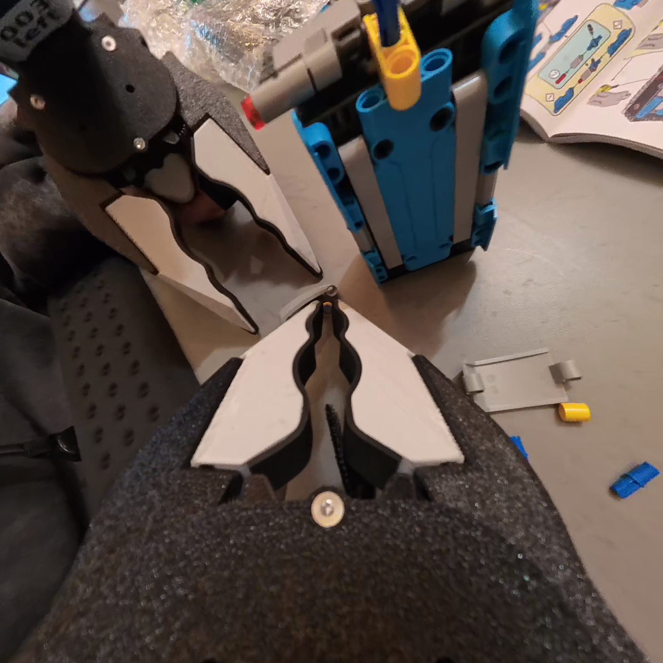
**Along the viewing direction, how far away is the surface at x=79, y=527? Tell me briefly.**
Looks like 21.0 cm.

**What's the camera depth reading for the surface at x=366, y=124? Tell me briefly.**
It's about 7.4 cm away.

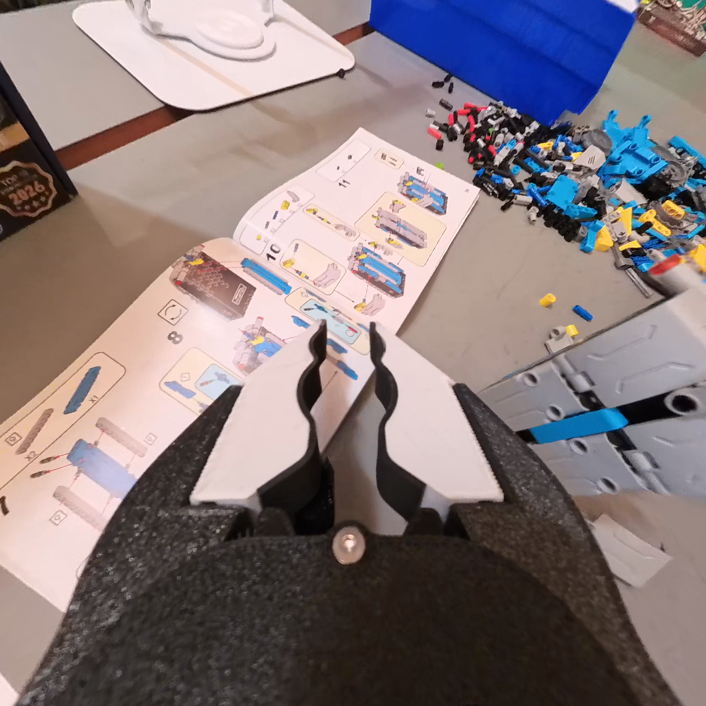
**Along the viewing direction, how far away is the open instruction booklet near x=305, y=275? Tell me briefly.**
Looks like 19.4 cm.

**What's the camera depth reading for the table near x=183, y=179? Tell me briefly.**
It's about 21.4 cm away.

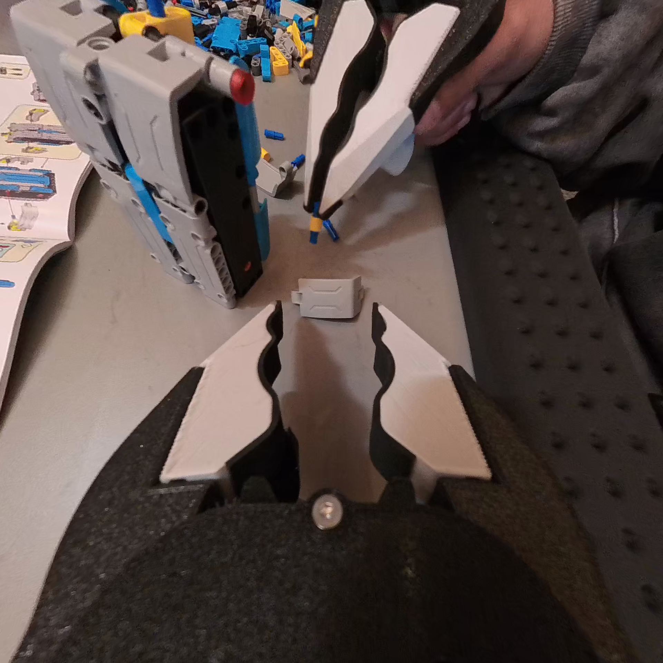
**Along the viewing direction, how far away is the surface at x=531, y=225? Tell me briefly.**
Looks like 20.6 cm.

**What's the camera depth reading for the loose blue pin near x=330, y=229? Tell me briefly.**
It's about 20.1 cm away.

